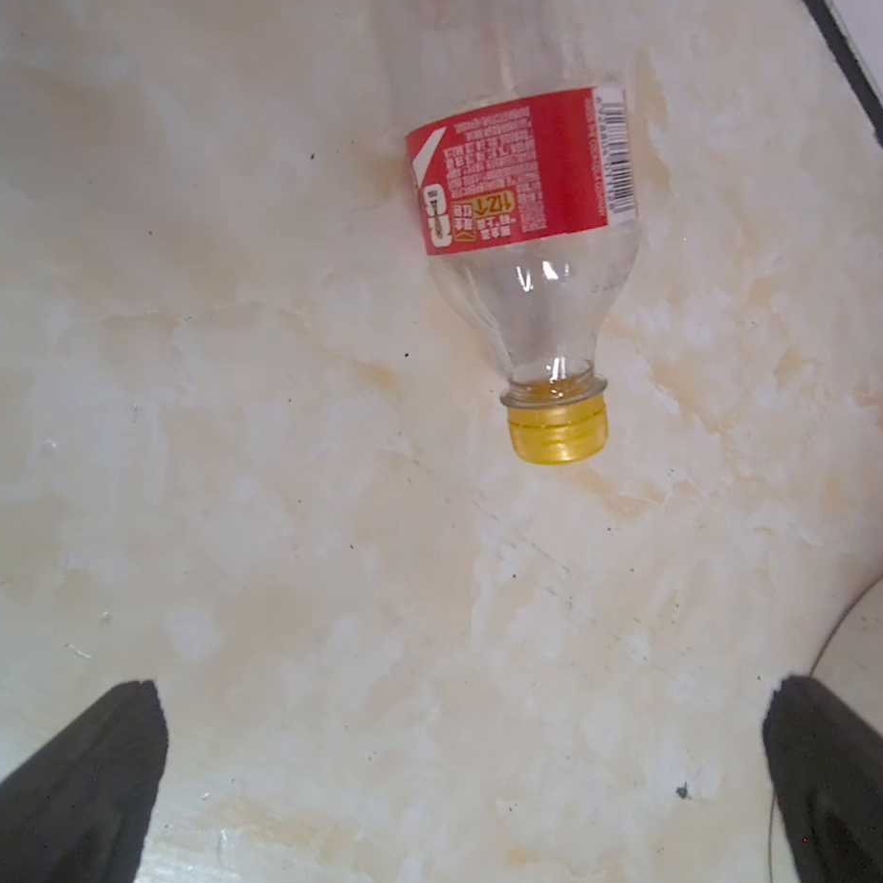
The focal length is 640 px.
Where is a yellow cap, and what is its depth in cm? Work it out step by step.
Pixel: (561, 432)
Edge pixels: (511, 438), (607, 425)
Size in pixels = √((607 − 511)² + (438 − 425)²) = 97 px
Real size ≈ 2.8 cm
Depth = focal length × real size / size in pixels = 640 × 2.8 / 97 = 18.5 cm
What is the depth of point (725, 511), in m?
0.281
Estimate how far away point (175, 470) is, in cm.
17.5
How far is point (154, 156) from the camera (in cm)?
16.7
